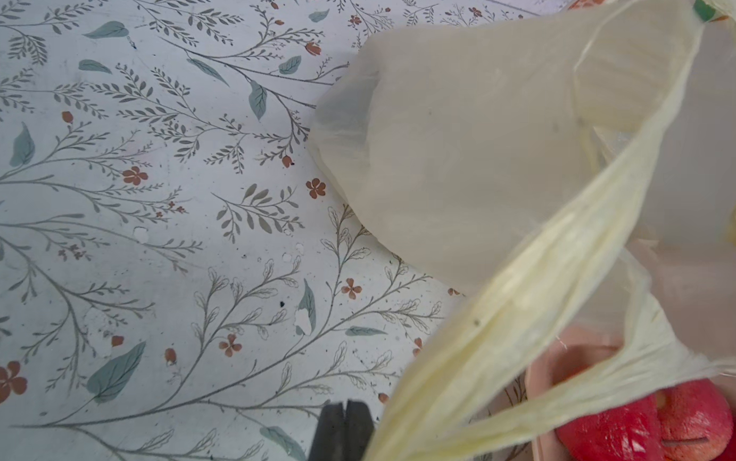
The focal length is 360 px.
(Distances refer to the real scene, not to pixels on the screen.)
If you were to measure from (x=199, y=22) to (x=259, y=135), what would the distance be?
0.125 metres

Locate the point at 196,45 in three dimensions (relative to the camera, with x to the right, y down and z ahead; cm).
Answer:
(-14.9, -15.0, 29.7)

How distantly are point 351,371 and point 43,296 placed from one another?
0.183 meters

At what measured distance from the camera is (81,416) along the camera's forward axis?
18.0 centimetres

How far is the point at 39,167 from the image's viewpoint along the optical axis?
0.218 meters

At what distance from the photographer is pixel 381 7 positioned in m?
0.398

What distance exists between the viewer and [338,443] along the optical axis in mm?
75

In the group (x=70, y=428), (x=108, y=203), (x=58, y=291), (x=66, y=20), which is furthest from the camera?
(x=66, y=20)

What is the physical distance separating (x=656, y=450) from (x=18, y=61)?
47.7 cm

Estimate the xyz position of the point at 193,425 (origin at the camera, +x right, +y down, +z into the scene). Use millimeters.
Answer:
(-96, 100, 195)

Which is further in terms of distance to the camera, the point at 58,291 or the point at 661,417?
the point at 661,417

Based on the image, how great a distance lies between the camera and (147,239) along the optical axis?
0.223 meters

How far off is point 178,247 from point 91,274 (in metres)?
0.049

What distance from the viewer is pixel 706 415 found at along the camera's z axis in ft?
0.767

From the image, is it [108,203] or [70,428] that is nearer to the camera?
[70,428]

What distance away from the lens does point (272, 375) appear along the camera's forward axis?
0.217m

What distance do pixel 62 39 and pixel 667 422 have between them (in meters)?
0.491

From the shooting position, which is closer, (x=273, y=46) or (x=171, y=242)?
(x=171, y=242)

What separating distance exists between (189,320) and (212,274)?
1.15 inches

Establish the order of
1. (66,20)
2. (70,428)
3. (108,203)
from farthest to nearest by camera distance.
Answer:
(66,20)
(108,203)
(70,428)

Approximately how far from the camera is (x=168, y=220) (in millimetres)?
233

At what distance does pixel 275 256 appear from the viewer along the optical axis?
0.247 meters

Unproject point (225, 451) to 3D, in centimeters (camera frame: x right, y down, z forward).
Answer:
(-7.8, 11.2, 19.5)
